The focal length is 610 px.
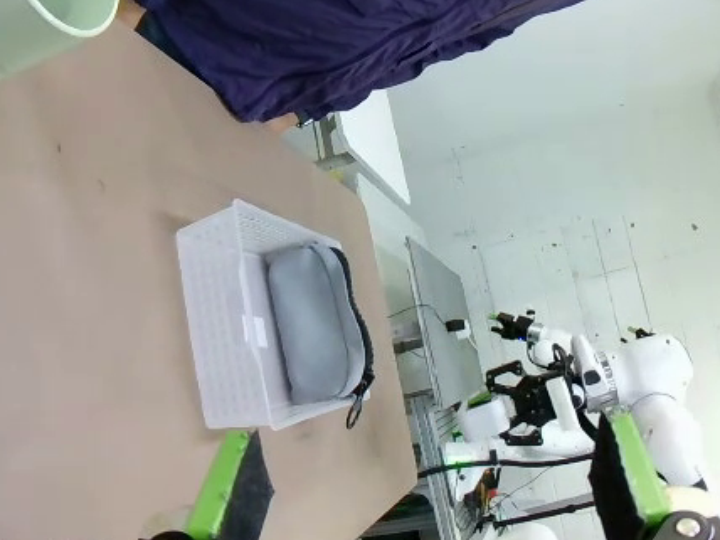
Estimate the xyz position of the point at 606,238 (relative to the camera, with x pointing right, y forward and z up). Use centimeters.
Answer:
(147.1, 344.7, 18.6)

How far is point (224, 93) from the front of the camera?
28.76 inches

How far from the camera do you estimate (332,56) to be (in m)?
0.704

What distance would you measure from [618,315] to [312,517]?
308.8 cm

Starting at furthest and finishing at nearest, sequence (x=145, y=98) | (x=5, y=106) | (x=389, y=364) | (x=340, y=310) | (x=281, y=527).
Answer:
(x=389, y=364) → (x=340, y=310) → (x=281, y=527) → (x=145, y=98) → (x=5, y=106)

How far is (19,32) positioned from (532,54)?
10.299 feet

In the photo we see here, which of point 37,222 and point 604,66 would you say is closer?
point 37,222

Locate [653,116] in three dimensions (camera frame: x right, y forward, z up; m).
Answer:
(1.837, 3.444, 0.956)

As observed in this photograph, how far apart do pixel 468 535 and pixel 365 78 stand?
1860 millimetres

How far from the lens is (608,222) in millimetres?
3457

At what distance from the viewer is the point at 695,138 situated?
333.3 cm

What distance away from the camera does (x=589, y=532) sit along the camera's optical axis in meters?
3.166

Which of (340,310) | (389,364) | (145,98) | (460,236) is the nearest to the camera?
(145,98)

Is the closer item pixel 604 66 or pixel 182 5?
pixel 182 5

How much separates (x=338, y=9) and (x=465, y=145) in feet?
10.811

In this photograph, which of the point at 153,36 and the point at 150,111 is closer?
the point at 150,111

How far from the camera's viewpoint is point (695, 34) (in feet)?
9.220

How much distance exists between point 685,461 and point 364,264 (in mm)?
674

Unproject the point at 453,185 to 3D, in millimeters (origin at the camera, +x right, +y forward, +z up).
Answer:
(589, 3806, 531)

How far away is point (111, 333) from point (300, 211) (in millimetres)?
489

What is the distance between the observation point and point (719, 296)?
3161 mm

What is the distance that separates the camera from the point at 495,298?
361.5 centimetres

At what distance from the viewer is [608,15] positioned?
2.705 meters
